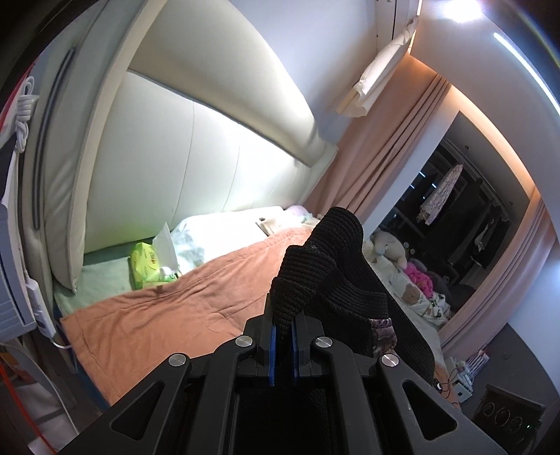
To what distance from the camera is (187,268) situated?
1.764 feet

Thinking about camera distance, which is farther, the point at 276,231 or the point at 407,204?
the point at 407,204

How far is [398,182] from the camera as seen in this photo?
1.639m

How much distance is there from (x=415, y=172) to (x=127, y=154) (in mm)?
1997

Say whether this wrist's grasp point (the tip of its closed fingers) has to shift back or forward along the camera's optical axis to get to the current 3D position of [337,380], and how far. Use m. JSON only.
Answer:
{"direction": "back", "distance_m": 0.067}

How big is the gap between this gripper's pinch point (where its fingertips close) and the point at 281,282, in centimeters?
1.7

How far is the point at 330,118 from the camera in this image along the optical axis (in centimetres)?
147.5

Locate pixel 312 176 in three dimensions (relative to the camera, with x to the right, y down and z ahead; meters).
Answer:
(0.254, -0.550, 1.709)

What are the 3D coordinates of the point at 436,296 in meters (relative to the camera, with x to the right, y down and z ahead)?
(1.605, 0.545, 1.762)

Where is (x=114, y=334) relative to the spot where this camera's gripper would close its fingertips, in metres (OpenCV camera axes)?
(-0.320, 0.139, 0.165)

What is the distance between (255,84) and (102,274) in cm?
67.5

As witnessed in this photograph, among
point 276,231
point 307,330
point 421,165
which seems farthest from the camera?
point 421,165

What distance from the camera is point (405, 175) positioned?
1.604 metres

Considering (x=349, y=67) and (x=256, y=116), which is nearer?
(x=256, y=116)

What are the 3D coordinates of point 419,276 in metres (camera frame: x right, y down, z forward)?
(1.408, 0.334, 1.860)

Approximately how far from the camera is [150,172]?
0.392m

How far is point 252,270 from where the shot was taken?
0.609 metres

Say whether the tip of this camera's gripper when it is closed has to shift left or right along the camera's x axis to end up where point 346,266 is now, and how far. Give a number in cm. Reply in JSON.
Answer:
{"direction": "right", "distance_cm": 4.4}

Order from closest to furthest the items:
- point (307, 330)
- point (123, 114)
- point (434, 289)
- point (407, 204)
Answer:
1. point (307, 330)
2. point (123, 114)
3. point (434, 289)
4. point (407, 204)

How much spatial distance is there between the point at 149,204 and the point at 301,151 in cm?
98.4

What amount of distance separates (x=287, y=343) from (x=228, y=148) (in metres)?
0.619

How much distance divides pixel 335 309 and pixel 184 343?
407mm

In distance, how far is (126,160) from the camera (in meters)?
0.327

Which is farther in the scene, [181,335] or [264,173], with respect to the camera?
[264,173]

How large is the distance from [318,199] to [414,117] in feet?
3.875

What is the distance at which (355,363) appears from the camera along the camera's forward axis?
2.82 inches

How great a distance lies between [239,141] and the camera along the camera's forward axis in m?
0.637
